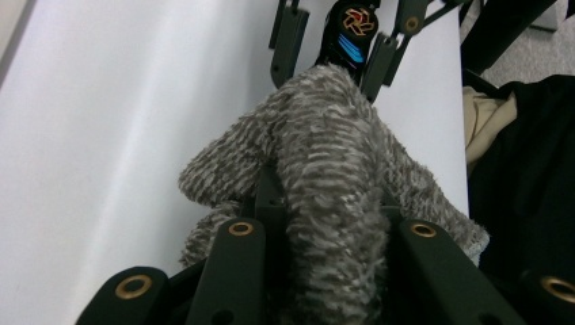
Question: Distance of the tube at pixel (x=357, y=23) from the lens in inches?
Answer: Roughly 5.7 inches from the viewpoint.

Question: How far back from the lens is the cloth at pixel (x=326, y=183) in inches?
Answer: I'd say 2.8 inches.

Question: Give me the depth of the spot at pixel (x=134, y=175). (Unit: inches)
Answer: Looks like 7.2 inches.

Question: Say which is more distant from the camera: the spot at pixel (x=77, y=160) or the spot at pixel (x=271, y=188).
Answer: That would be the spot at pixel (x=77, y=160).

